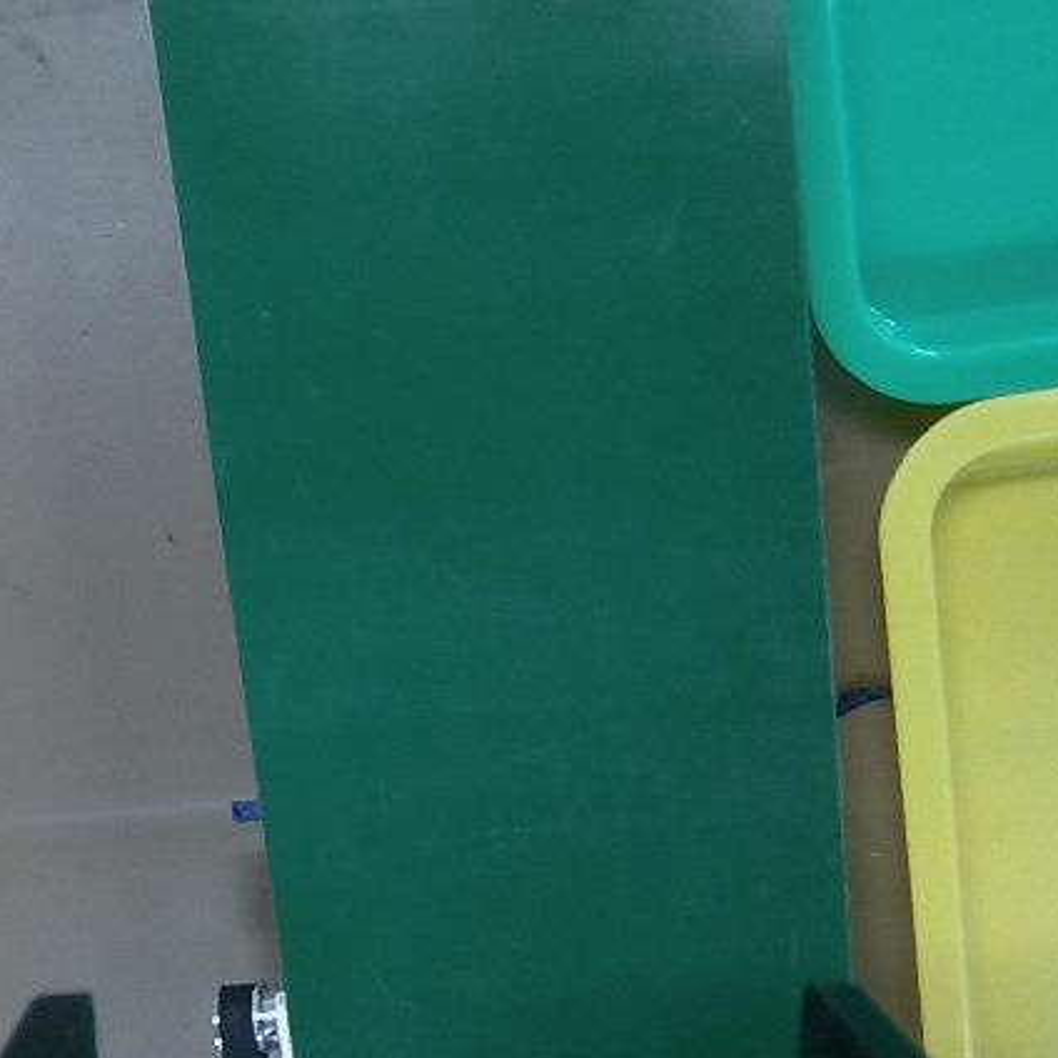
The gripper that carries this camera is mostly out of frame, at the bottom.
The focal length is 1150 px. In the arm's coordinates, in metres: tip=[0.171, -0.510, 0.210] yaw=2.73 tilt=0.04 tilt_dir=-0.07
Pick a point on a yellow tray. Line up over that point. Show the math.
Yellow tray: pixel (1014, 535)
Spot straight below the gripper: (427, 770)
Offset right in the picture ≈ 0.179 m
Offset up in the picture ≈ 0.054 m
Picture right, in the arm's axes = (cos(yaw), sin(yaw)) = (cos(2.73), sin(2.73)) = (-0.916, 0.400)
Picture up, in the arm's axes = (-sin(yaw), cos(yaw)) = (-0.400, -0.916)
Move = offset right × picture right + offset up × picture up = 0.179 × (-0.916, 0.400) + 0.054 × (-0.400, -0.916) = (-0.186, 0.022) m
New position = tip + move = (0.171, -0.510) + (-0.186, 0.022) = (-0.015, -0.488) m
Distance to move = √((-0.186)² + 0.022²) = 0.187 m
Lined up before the move (within 0.02 m)? 0.187 ≥ 0.02, so no
